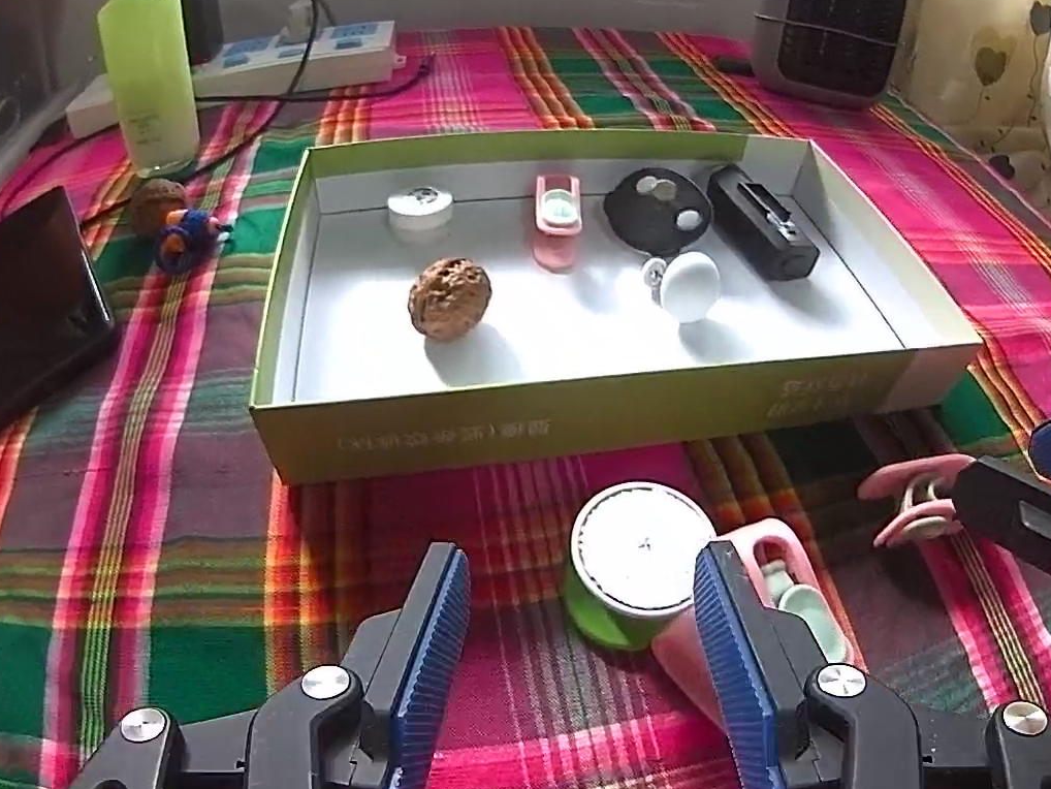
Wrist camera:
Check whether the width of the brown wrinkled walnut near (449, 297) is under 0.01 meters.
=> No
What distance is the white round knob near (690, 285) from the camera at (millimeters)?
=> 223 millimeters
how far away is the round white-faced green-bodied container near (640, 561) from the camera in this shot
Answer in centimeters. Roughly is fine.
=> 14 centimeters
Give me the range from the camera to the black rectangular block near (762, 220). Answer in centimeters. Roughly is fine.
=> 26 centimeters
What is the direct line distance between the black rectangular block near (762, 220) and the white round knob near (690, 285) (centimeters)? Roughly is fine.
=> 6 centimeters
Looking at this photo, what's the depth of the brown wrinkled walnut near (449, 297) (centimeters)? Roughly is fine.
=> 20 centimeters
